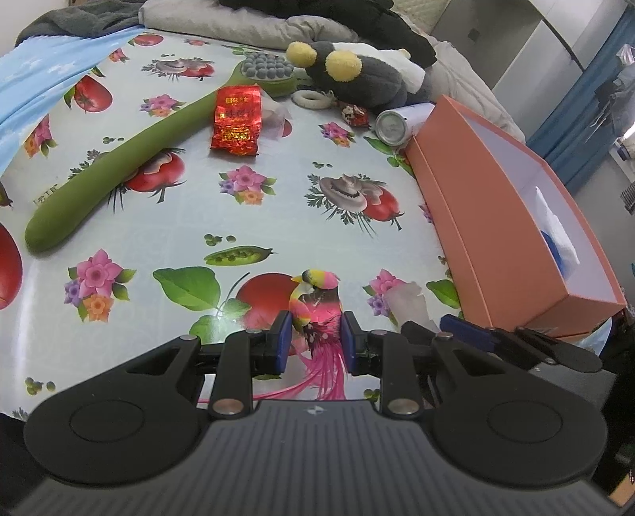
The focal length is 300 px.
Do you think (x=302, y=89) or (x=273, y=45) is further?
(x=273, y=45)

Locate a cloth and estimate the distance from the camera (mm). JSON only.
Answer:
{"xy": [278, 214], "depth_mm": 280}

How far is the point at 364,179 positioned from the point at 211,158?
0.19 m

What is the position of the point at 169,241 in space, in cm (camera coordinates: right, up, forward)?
(-11.9, 0.6, 22.0)

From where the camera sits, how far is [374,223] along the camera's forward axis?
0.32 meters

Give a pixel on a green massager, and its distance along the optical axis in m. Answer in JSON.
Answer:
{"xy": [131, 154], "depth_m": 0.229}

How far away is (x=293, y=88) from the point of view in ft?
1.38

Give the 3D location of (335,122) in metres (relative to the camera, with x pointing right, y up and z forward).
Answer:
(0.028, 0.195, 0.429)

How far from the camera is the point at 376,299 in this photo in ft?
0.85

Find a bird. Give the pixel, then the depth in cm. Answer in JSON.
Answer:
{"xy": [317, 305], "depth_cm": 15.6}

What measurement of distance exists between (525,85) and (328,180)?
221.8 centimetres

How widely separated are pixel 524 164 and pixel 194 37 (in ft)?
2.42

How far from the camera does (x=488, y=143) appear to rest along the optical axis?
0.44 m

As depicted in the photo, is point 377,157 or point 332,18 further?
point 332,18

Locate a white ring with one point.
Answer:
(313, 98)

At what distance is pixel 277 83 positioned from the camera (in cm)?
38.7

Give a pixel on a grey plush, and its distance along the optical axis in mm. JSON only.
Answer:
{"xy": [356, 79], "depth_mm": 393}

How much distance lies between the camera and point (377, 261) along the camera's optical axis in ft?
0.95

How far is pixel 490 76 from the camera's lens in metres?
1.59

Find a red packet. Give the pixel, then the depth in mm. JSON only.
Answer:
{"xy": [236, 118], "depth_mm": 319}

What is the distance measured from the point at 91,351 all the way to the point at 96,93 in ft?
1.07

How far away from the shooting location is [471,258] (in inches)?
11.56

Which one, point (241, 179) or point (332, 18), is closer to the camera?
point (241, 179)
